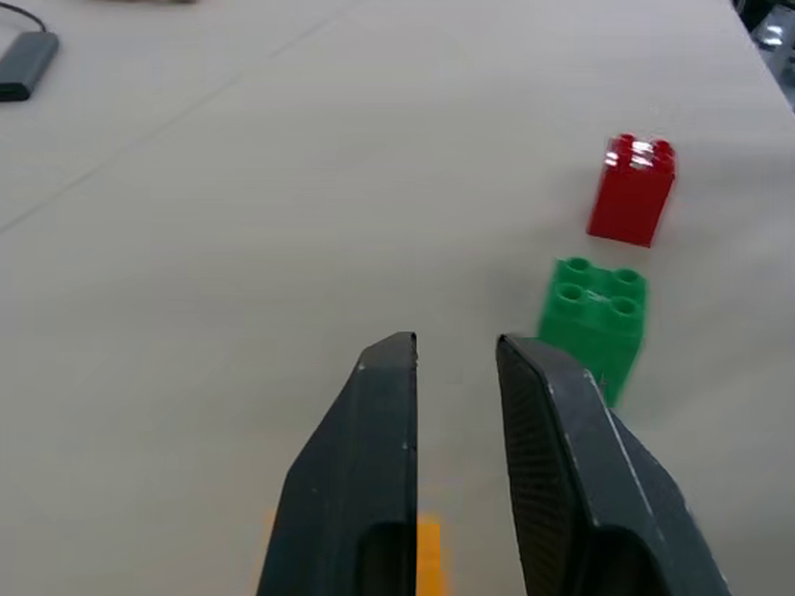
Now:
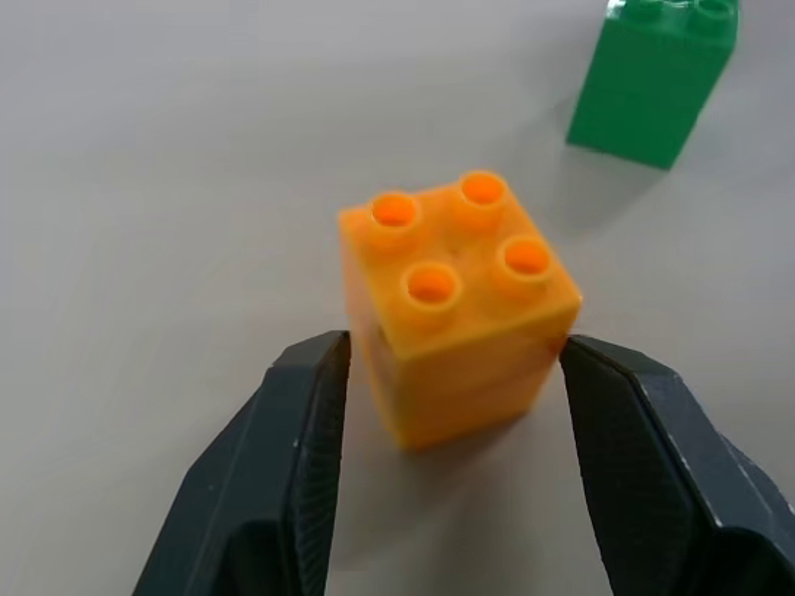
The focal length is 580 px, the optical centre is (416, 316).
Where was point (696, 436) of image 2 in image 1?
on the gripper
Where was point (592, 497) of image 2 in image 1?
on the gripper
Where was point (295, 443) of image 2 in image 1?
on the gripper
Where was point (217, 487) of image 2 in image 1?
on the gripper
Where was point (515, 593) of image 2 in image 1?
out of view
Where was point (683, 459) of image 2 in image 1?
on the gripper
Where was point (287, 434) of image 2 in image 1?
on the gripper
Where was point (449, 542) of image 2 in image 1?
out of view
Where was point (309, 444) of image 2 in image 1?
on the gripper
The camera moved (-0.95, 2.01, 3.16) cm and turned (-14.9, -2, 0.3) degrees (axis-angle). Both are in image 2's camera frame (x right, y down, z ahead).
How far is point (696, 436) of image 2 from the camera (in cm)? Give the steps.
Same point in image 1: it moves with the camera, so can't triangulate
Depth ≈ 6.5 cm
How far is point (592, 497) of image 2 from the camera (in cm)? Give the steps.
Same point in image 1: it moves with the camera, so can't triangulate
Depth ≈ 8.8 cm
